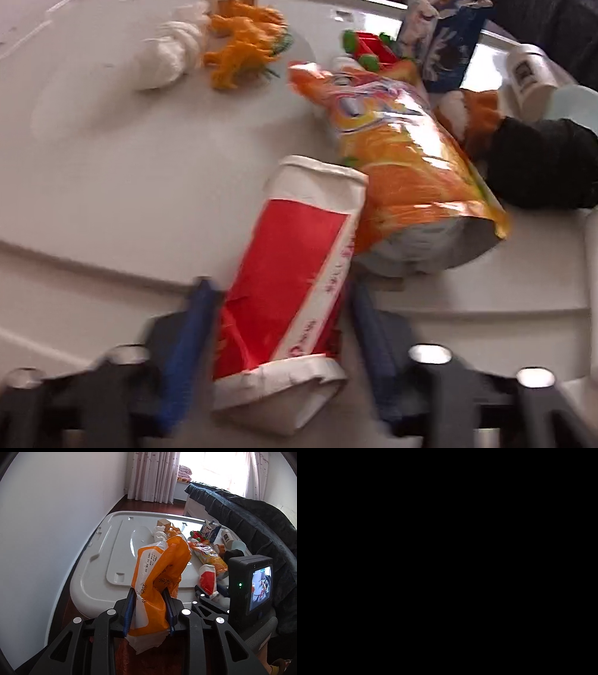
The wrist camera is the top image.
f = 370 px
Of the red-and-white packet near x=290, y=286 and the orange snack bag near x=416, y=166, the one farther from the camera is the orange snack bag.
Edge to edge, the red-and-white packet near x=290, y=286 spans three centimetres.
